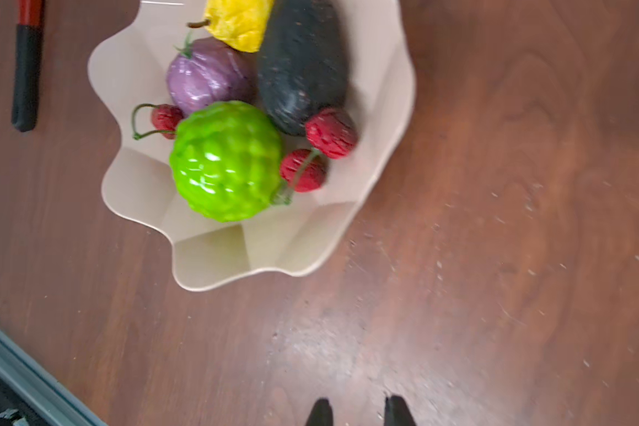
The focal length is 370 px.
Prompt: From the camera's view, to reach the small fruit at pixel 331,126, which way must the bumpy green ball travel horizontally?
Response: Right

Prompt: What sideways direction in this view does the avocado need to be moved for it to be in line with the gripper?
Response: Right

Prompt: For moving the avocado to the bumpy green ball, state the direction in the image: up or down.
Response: Down

